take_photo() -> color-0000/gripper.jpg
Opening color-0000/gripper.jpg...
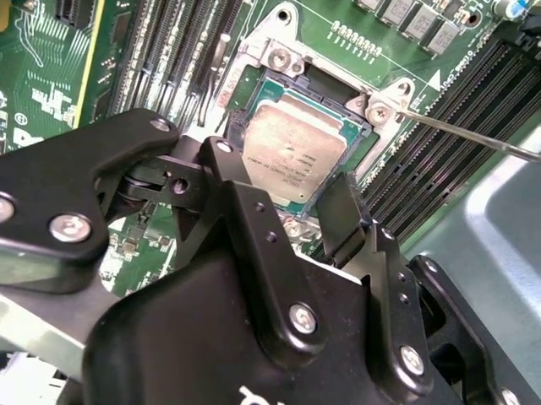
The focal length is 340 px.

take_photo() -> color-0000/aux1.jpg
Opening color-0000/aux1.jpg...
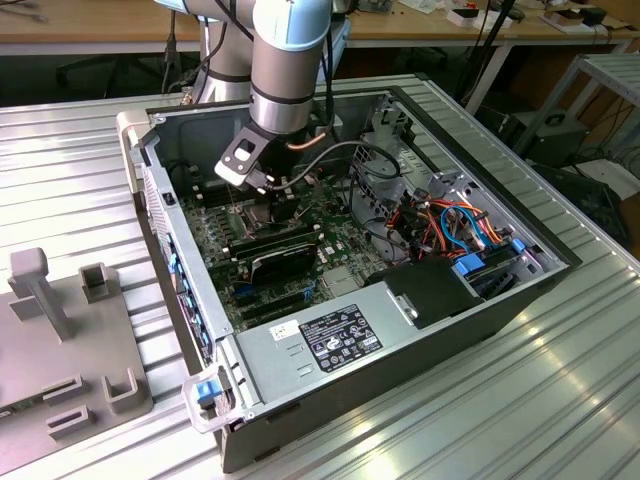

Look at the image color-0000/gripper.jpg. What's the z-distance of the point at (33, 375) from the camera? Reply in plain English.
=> It's 215 mm away.
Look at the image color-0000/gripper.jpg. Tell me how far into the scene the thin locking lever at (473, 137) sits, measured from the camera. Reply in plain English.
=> It's 104 mm away.
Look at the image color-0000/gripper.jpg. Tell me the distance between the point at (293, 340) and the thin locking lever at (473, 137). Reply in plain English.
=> About 87 mm apart.
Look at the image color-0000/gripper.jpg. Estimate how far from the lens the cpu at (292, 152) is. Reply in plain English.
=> About 144 mm.
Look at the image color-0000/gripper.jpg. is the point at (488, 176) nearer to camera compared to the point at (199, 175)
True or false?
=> false
